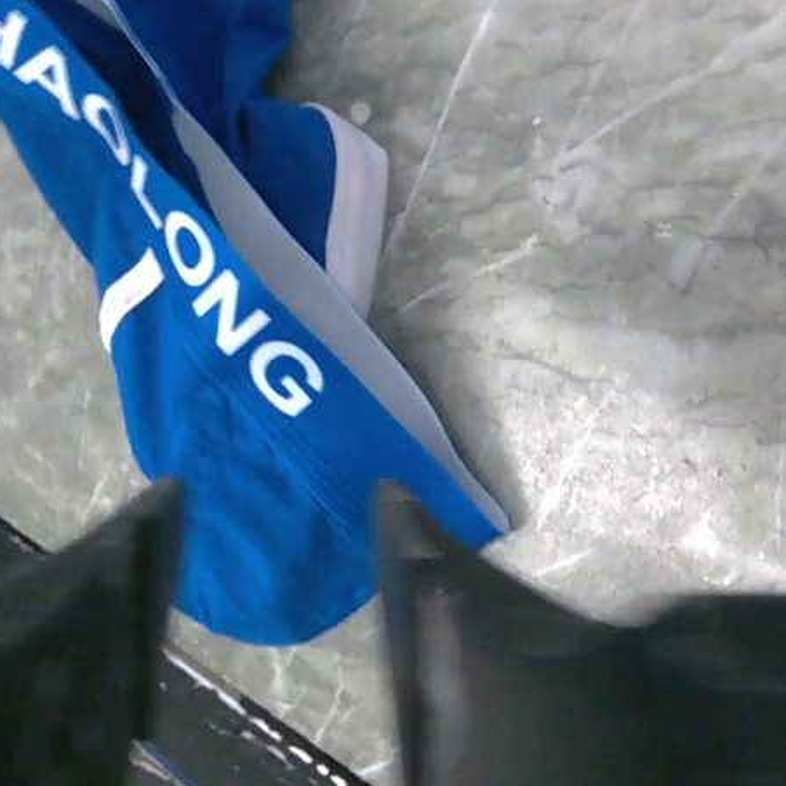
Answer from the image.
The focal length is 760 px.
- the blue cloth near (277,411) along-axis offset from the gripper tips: 44 millimetres
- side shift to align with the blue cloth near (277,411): Left by 3 millimetres
